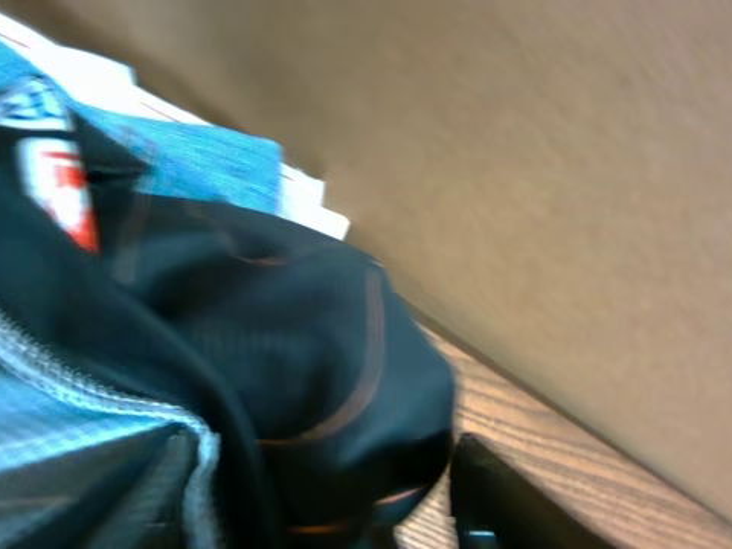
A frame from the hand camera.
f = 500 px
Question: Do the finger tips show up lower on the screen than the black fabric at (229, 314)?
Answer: Yes.

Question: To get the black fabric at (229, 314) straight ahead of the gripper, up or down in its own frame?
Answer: Go up.

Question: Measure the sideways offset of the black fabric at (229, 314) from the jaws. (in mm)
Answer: Should be 17 mm to the left.

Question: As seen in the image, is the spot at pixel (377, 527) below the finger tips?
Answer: Yes.

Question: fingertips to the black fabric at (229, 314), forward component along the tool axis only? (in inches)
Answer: 0.4 in or so.

